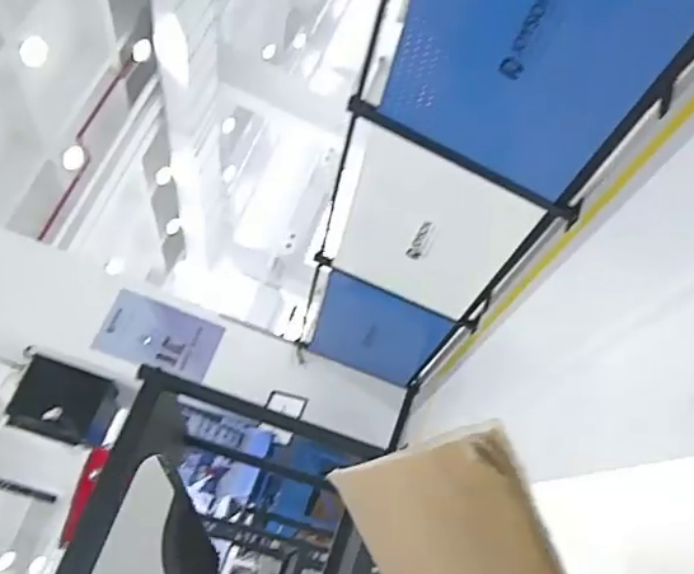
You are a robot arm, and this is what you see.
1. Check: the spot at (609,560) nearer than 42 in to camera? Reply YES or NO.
YES
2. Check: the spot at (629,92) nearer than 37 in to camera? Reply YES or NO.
NO
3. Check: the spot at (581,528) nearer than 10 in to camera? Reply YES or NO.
NO
